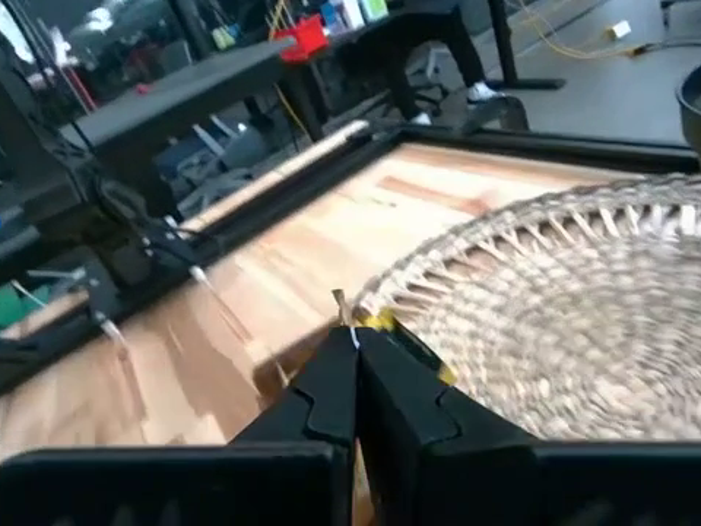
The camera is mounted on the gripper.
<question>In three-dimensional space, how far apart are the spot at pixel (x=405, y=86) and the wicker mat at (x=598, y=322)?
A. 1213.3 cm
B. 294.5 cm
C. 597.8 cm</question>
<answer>B</answer>
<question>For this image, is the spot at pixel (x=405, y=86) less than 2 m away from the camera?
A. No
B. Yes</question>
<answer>A</answer>
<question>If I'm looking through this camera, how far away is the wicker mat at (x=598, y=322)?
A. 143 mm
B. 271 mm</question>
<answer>B</answer>
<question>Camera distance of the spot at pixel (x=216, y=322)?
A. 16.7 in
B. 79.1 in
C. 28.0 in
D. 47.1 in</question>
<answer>A</answer>
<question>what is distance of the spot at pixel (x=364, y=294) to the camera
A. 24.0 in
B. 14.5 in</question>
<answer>B</answer>
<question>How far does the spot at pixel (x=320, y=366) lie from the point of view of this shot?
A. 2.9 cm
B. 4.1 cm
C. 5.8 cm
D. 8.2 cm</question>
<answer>D</answer>
